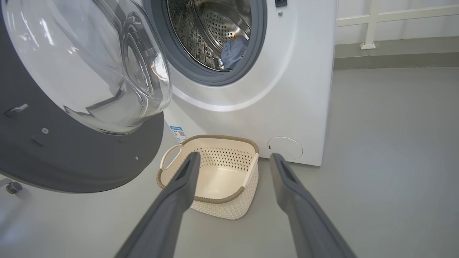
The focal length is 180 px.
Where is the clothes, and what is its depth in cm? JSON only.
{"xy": [233, 50], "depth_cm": 52.5}
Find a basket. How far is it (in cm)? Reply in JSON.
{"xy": [215, 200], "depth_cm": 36.5}
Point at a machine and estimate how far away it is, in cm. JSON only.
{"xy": [287, 89], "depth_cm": 39.4}
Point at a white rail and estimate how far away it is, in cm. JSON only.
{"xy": [369, 22], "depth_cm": 77.5}
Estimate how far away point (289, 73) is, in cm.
36.9
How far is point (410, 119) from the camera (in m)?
0.562
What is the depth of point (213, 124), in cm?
58.1
